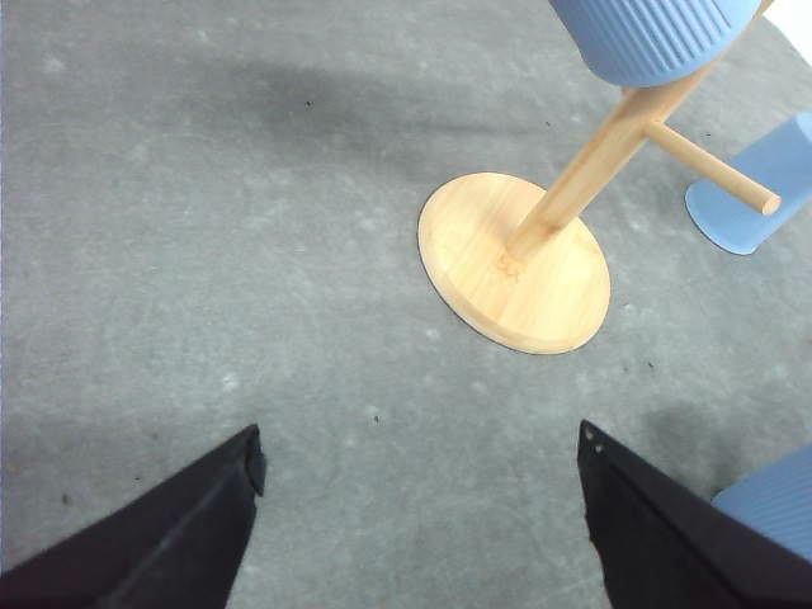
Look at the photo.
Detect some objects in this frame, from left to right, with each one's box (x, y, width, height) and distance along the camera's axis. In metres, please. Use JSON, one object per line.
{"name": "wooden mug rack", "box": [419, 58, 361, 296], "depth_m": 0.409}
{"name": "blue ribbed cup", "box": [549, 0, 211, 88], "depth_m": 0.234}
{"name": "blue ribbed cup", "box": [685, 113, 127, 142], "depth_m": 0.490}
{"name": "blue ribbed cup", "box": [713, 444, 99, 118], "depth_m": 0.317}

